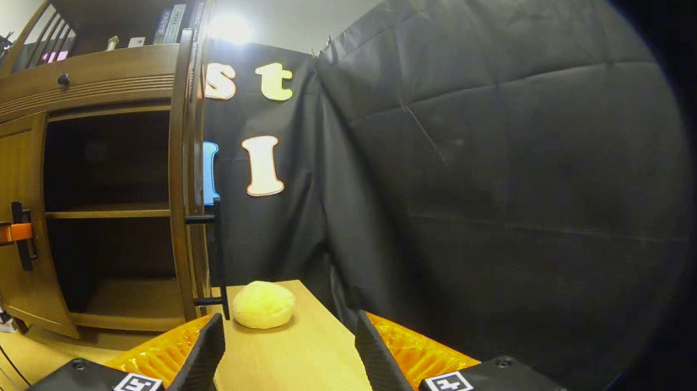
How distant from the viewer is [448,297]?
0.691 meters

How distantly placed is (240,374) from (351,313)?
0.711m

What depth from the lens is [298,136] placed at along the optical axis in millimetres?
1351

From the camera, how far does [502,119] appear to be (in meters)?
0.537

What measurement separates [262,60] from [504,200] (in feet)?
4.637

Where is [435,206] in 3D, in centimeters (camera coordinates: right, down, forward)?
(25.1, 3.2, 74.7)

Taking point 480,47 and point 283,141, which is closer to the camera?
point 480,47

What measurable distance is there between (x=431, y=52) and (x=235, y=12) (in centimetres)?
137.1

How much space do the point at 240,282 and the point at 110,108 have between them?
3.636 ft

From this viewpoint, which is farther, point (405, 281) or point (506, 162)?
point (405, 281)

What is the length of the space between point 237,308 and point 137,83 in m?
0.644

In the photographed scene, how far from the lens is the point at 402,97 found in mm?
813

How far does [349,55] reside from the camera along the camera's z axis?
3.574 ft

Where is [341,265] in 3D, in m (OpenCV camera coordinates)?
(-0.023, 0.341, 1.127)

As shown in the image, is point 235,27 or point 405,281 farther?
point 235,27

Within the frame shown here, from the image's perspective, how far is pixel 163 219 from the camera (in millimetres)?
659

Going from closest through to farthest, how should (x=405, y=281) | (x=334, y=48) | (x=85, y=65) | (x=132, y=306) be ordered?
1. (x=85, y=65)
2. (x=132, y=306)
3. (x=405, y=281)
4. (x=334, y=48)

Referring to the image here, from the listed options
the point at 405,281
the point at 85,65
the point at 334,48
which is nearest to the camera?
the point at 85,65

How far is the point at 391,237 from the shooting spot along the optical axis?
954mm

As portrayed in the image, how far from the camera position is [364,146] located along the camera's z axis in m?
1.013

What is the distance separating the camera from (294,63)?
1394 mm

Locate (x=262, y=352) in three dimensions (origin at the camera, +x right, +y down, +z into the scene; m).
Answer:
(-0.177, 0.412, 0.500)

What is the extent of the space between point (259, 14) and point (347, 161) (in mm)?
1280
